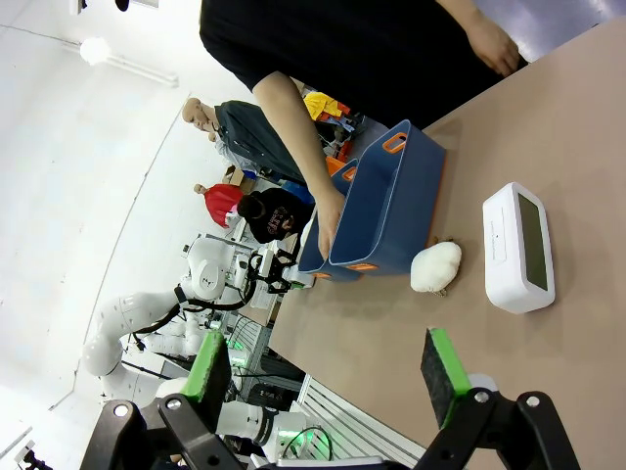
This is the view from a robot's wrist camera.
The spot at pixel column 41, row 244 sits 374.8 cm from the camera.
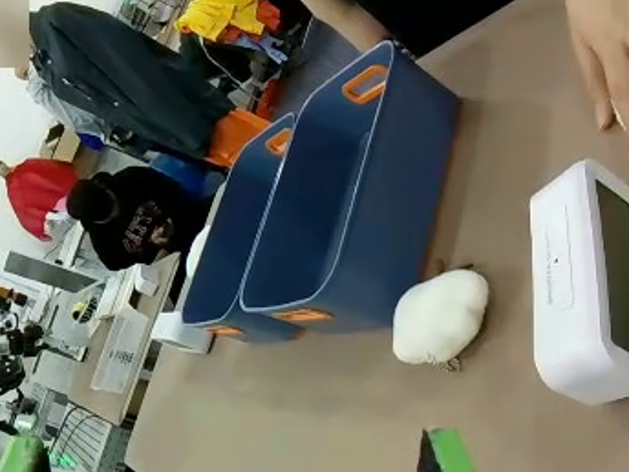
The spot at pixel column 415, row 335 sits 50.3 cm from the camera.
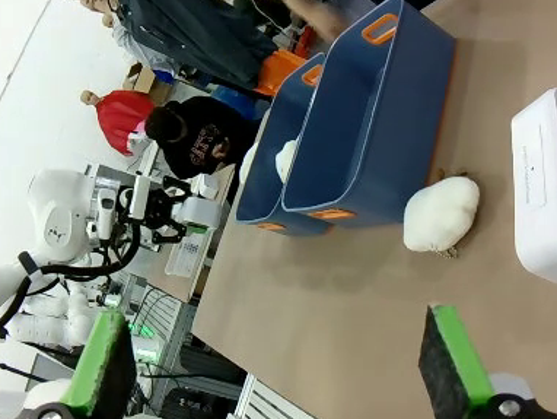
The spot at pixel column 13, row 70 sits 439.6 cm from the camera.
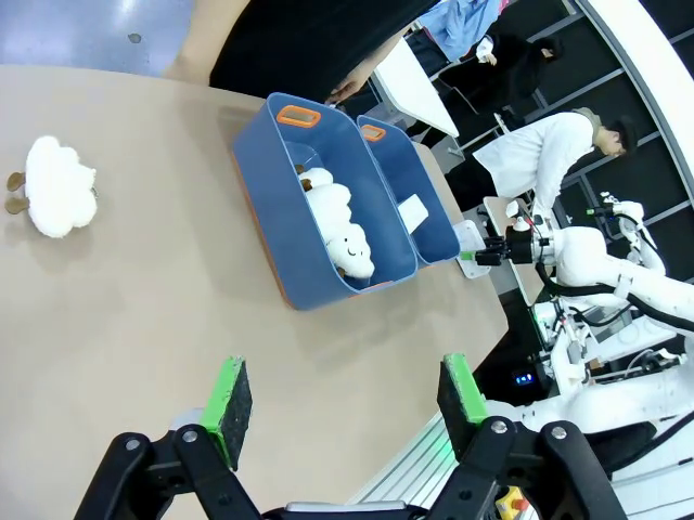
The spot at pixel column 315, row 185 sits 55.6 cm from the camera.
